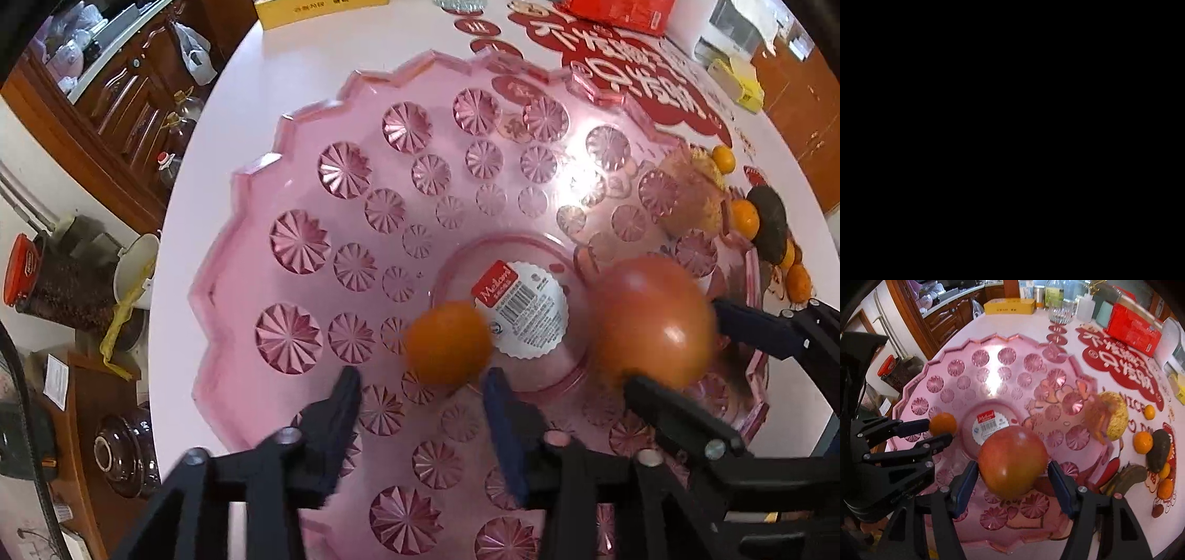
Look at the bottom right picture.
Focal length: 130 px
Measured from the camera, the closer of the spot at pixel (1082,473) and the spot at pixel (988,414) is the spot at pixel (1082,473).
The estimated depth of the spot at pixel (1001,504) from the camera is 4.8 in.
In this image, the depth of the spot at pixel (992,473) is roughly 3.6 in.
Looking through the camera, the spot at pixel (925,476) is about 3.0 in away.
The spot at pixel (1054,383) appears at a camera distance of 6.4 in.
